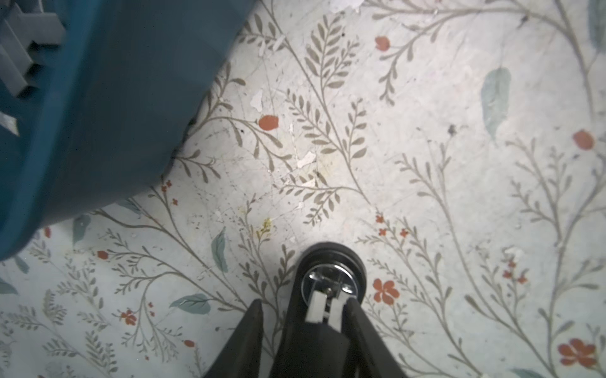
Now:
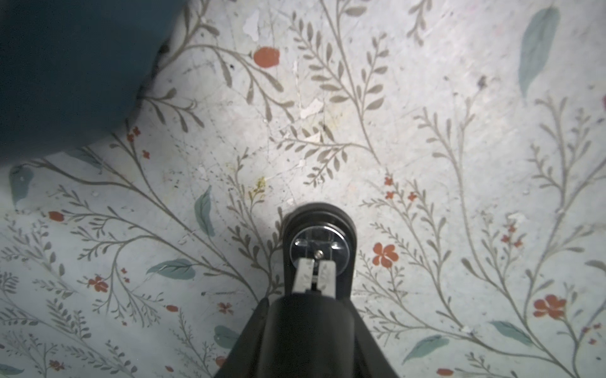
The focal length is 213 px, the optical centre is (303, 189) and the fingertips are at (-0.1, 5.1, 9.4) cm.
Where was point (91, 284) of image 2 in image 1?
[122, 318]
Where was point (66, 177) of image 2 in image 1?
[113, 222]
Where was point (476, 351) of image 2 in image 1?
out of view
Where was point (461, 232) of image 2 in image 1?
[459, 268]
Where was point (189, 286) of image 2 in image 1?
[205, 320]
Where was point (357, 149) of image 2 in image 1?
[348, 191]
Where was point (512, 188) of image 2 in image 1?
[502, 223]
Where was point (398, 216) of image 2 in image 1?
[393, 252]
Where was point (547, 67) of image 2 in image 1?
[509, 114]
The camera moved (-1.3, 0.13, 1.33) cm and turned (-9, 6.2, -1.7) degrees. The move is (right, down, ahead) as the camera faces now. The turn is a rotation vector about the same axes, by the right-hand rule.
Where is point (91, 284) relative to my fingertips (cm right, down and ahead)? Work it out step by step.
In image 1: (122, 318)
Lens distortion: small
With the camera's turn undone = (122, 318) rotated by (9, -6.2, 1.7) degrees = (92, 281)
Parallax in y = 281 − 284 = -3 px, too small to triangulate
Estimated depth ≈ 14.2 cm
Right of the camera ≈ -14.2 cm
Down from the camera ≈ 6.0 cm
From the fingertips = (right, down, depth) − fingertips = (-14.2, 6.0, 14.2) − (-0.1, 5.1, 9.4) = (-14.1, 0.9, 4.8) cm
If I closed now, would that point be between the fingertips? no
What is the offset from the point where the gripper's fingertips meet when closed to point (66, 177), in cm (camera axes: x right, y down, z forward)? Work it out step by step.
In image 1: (113, 222)
Lens distortion: small
With the camera's turn undone = (113, 222) rotated by (9, -6.2, 1.7) degrees = (69, 183)
Parallax in y = 183 − 177 = 6 px, too small to triangulate
Estimated depth ≈ 11.6 cm
Right of the camera = (x − centre x) × depth / focal length = (66 − 303) × 11.6 / 213 = -12.9 cm
Down from the camera = (y − centre y) × depth / focal length = (177 − 189) × 11.6 / 213 = -0.7 cm
From the fingertips = (right, down, depth) − fingertips = (-12.9, -0.7, 11.6) − (-0.1, 5.1, 9.4) = (-12.8, -5.8, 2.2) cm
If I closed now, would that point be between the fingertips? no
